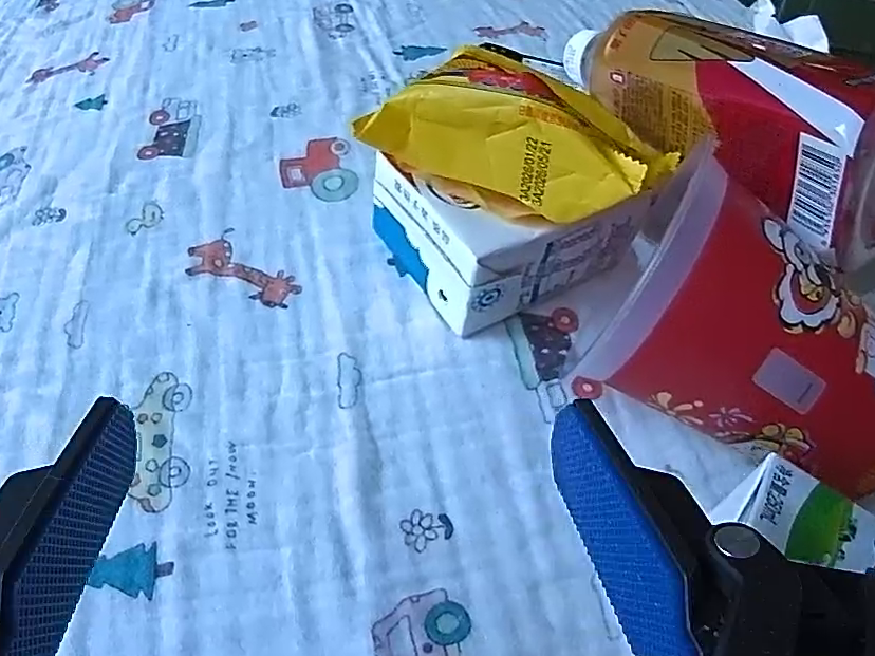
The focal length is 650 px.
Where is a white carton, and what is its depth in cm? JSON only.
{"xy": [477, 266], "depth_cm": 20.1}
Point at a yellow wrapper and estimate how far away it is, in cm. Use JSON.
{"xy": [483, 118], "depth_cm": 19.6}
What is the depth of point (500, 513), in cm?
17.9
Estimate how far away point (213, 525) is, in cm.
17.6
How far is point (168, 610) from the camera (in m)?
0.156
